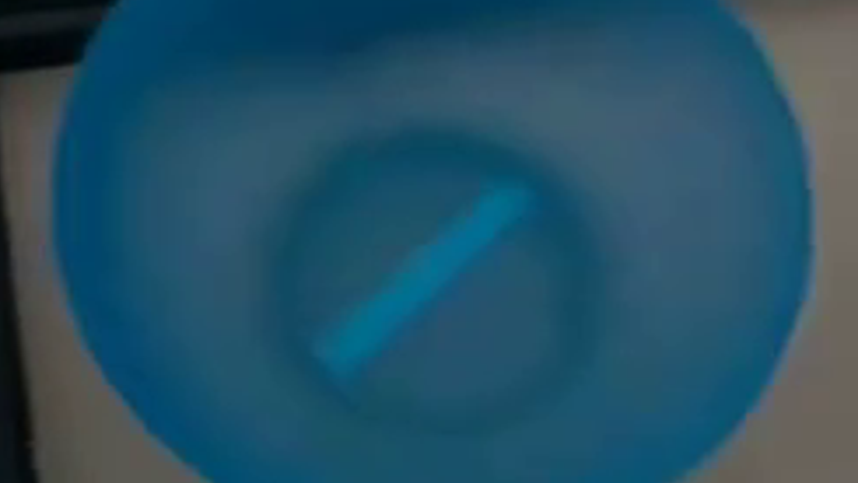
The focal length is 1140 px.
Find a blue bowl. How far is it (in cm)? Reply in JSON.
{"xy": [429, 173], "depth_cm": 33.4}
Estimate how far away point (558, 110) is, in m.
0.331
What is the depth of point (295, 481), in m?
0.268
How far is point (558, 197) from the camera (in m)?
0.336
